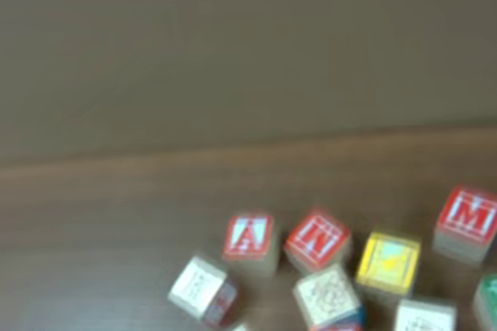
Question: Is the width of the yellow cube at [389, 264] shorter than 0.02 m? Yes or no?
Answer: no

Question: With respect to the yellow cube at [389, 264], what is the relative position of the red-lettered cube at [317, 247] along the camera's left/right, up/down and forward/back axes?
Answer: 0.040 m left, then 0.008 m up, then 0.020 m forward

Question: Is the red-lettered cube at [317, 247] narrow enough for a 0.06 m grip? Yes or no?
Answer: yes

